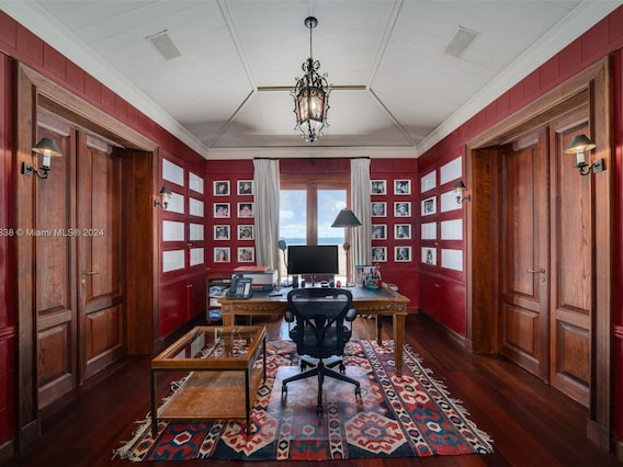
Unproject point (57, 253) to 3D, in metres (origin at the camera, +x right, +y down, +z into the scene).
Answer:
(-2.41, 0.19, 2.72)

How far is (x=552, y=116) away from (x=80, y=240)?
15.7 ft

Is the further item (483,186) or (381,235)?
(381,235)

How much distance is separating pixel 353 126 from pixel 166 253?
11.6ft

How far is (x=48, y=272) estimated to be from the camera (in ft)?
8.62

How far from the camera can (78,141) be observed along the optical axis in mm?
2935

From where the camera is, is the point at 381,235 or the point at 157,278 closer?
the point at 157,278

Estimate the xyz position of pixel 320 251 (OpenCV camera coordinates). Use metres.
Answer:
(0.12, 0.23, 3.61)

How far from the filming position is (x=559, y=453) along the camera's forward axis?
1936 mm

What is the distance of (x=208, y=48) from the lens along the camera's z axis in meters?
2.90

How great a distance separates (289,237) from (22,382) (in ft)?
12.9

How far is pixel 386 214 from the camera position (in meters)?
5.37

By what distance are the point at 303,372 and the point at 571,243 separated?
9.46 feet

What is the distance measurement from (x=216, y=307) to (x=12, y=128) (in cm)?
343

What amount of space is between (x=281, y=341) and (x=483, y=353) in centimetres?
264

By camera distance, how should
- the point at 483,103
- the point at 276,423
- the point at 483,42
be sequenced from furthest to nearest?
the point at 483,103 → the point at 483,42 → the point at 276,423

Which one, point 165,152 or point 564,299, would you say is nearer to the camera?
point 564,299

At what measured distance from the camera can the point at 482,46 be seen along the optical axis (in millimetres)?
2685

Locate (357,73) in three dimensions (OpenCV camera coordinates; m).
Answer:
(0.57, -1.98, 3.51)

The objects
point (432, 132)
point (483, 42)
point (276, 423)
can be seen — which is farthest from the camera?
point (432, 132)

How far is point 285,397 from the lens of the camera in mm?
2565

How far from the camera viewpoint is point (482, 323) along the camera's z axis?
11.7ft

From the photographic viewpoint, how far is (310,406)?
247 cm
